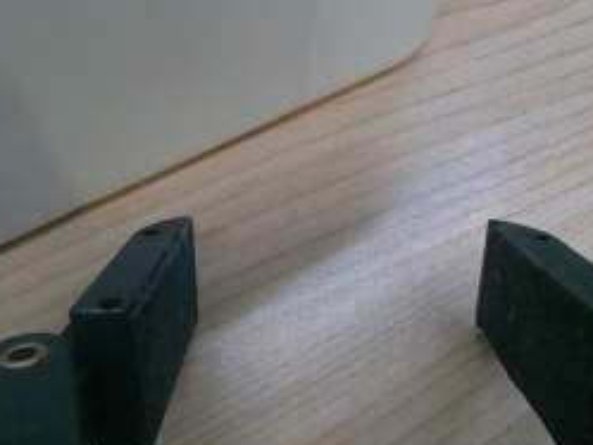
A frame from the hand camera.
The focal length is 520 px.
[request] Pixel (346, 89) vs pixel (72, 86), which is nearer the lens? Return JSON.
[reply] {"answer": "pixel (72, 86)"}
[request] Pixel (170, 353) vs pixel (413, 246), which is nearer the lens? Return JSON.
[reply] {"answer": "pixel (170, 353)"}
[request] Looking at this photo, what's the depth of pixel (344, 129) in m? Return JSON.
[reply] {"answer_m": 0.135}
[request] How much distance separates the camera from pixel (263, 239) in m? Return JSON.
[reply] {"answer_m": 0.117}
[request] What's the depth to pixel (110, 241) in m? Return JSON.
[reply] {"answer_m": 0.115}
